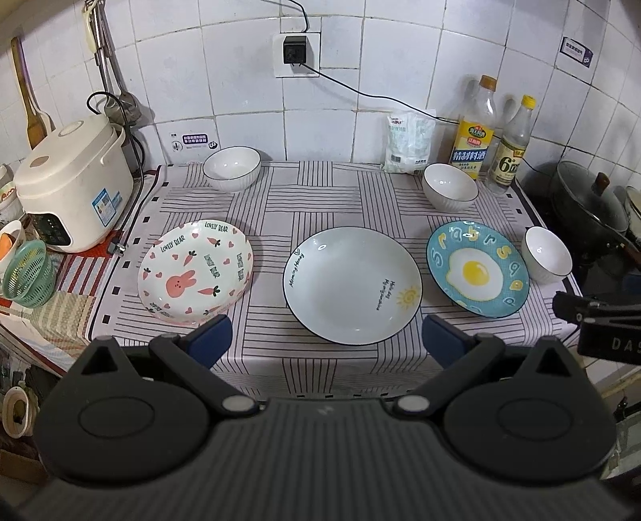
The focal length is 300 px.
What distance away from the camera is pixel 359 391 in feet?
1.55

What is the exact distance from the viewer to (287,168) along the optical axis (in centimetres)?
63.7

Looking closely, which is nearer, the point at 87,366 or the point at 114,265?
the point at 87,366

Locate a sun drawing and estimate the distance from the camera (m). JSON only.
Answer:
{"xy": [408, 298], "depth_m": 0.419}

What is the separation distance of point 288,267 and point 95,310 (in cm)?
35.8

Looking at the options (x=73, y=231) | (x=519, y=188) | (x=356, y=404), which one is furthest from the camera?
(x=519, y=188)

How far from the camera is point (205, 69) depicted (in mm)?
480

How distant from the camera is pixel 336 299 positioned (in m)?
0.43

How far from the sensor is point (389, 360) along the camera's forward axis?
15.19 inches

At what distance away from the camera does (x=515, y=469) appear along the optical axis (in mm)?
34

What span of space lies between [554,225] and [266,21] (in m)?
0.76

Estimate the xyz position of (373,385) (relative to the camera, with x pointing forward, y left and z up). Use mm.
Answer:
(451, -83, -224)

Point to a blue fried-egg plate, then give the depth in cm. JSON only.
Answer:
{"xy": [476, 269], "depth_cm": 46.3}

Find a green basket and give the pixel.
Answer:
(28, 273)

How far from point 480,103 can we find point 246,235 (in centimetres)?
51.7

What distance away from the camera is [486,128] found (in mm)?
499

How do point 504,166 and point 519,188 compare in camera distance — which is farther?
point 519,188

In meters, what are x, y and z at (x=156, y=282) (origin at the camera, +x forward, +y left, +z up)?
(0.435, 0.274, -0.056)

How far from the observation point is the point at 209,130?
59.0 cm

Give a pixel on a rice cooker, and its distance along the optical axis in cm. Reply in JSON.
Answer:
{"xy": [72, 188], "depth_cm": 37.7}

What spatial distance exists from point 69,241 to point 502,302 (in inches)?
31.08

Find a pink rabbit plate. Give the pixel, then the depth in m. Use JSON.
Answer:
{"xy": [195, 271], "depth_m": 0.457}
